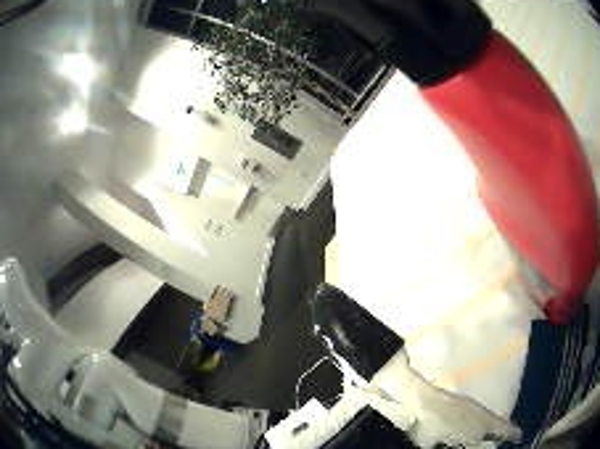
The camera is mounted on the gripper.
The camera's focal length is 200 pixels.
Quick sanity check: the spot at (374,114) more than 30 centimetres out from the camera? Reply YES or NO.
YES

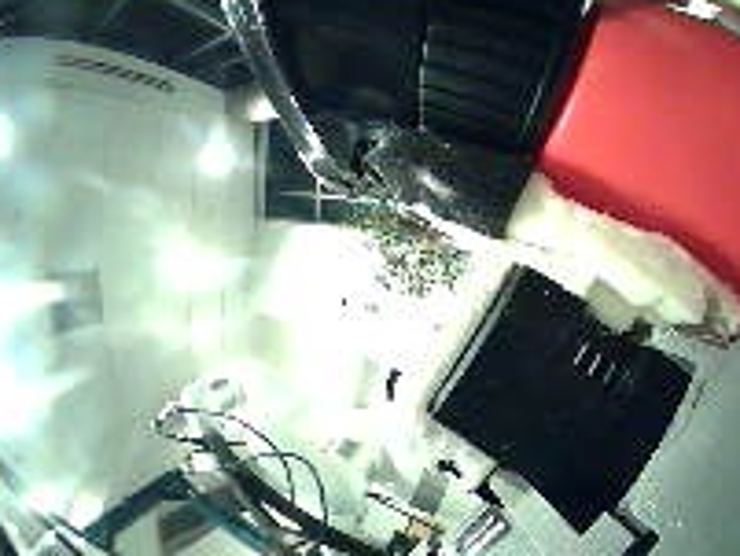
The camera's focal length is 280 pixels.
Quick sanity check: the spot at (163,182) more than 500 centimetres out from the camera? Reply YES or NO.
NO

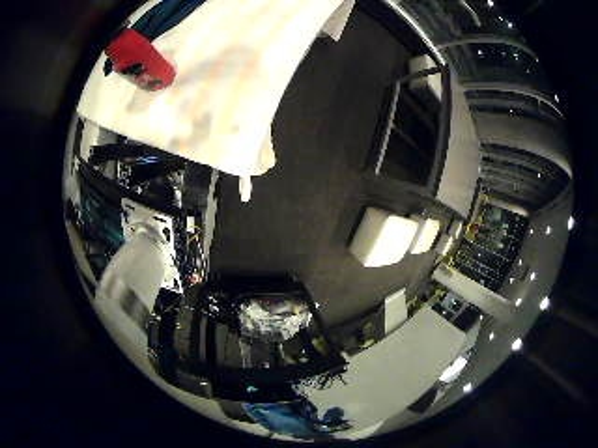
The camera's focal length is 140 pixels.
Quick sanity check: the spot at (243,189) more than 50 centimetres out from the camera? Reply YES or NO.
NO

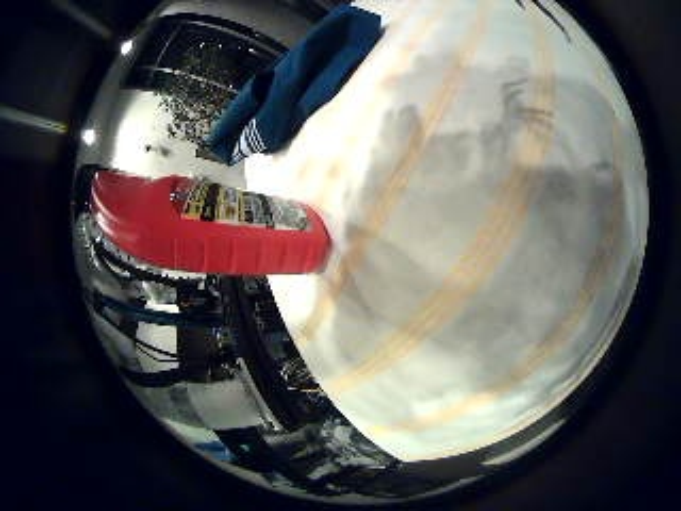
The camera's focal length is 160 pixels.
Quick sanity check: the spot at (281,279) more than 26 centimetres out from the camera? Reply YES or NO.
NO

